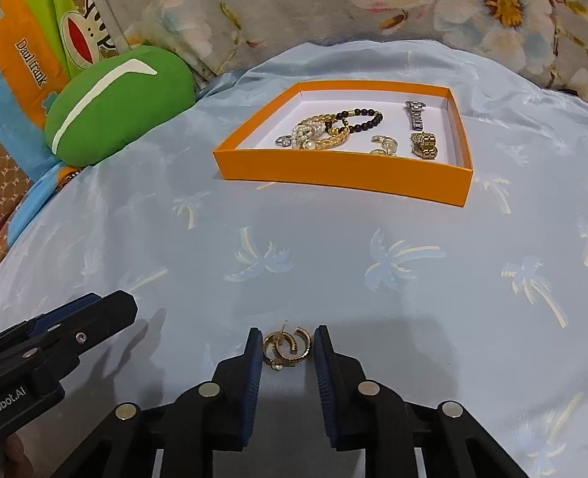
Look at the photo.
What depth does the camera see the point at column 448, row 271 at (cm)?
13.6 cm

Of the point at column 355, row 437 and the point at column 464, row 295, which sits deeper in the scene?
the point at column 464, row 295

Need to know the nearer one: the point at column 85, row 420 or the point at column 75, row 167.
the point at column 85, row 420

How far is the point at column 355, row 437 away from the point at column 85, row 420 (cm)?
16.0 cm

